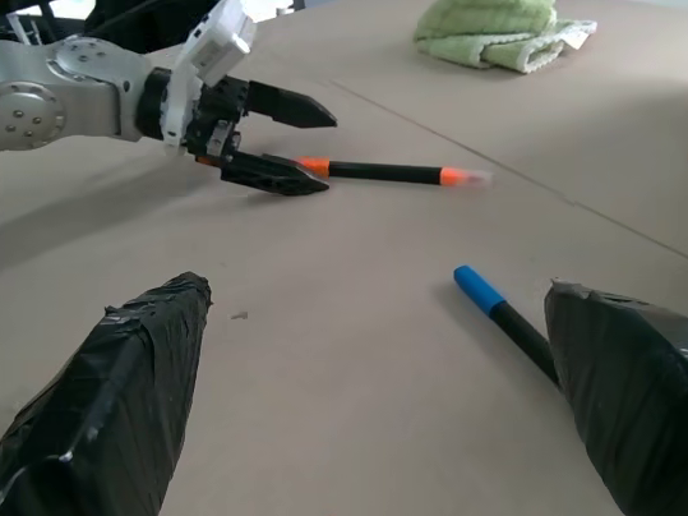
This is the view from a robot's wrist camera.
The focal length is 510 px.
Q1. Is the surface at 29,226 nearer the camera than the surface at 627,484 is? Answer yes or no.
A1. no

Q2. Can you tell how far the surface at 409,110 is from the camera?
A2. 44.4 cm

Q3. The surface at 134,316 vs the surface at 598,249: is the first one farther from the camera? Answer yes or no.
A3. no

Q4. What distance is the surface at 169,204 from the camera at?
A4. 36.4 cm

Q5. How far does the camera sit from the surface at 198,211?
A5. 35.4 cm

